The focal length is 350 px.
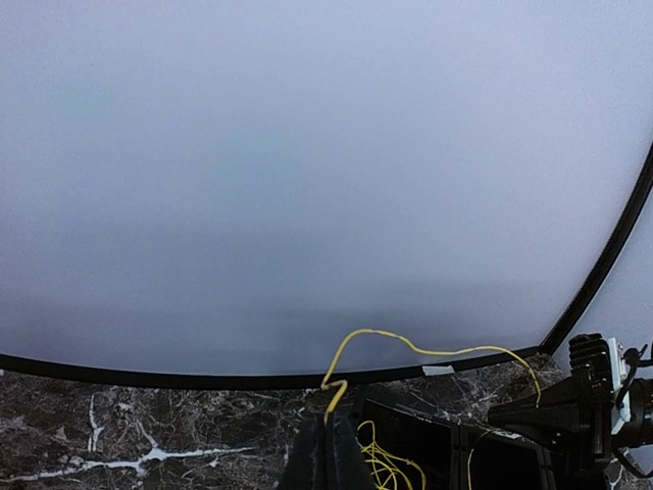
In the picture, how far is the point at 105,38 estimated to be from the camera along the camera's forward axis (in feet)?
0.659

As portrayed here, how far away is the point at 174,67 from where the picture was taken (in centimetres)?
23.2

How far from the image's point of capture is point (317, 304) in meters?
0.400

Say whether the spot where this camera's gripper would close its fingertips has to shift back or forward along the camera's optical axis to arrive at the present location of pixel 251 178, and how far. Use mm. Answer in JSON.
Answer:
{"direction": "forward", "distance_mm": 208}

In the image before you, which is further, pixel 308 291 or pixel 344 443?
pixel 308 291

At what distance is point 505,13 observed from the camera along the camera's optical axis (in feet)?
0.899

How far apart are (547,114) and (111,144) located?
480 millimetres

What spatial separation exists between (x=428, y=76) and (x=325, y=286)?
245 millimetres

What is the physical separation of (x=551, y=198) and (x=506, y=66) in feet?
0.743

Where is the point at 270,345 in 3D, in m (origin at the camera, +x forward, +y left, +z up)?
(0.413, 0.057, -0.120)

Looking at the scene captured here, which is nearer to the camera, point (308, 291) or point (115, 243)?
point (115, 243)

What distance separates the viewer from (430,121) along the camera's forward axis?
32.0 cm

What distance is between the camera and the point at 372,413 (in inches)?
13.10

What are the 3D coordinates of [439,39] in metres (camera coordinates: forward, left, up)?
(0.276, -0.114, 0.194)

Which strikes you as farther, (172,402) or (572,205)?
(572,205)

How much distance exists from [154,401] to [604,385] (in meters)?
0.405

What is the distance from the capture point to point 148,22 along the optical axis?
0.207 meters

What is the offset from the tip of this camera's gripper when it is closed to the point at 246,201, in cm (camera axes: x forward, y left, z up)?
(21.8, 6.7, 9.4)

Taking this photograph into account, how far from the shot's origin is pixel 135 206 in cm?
27.9

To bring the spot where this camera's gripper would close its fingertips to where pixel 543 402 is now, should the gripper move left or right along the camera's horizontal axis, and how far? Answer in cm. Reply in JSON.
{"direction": "right", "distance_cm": 17.1}

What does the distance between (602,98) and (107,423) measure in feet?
2.504

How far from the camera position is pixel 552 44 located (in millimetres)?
304

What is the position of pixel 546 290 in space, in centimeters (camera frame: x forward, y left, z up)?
(56.2, -43.2, -8.3)

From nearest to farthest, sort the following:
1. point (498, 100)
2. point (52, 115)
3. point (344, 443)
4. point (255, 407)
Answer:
point (344, 443) → point (52, 115) → point (498, 100) → point (255, 407)

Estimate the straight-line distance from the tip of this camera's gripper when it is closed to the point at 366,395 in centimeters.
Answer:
26.4

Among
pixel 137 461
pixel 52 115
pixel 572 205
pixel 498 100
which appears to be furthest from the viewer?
pixel 572 205

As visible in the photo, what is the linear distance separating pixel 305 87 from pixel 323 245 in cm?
15.9
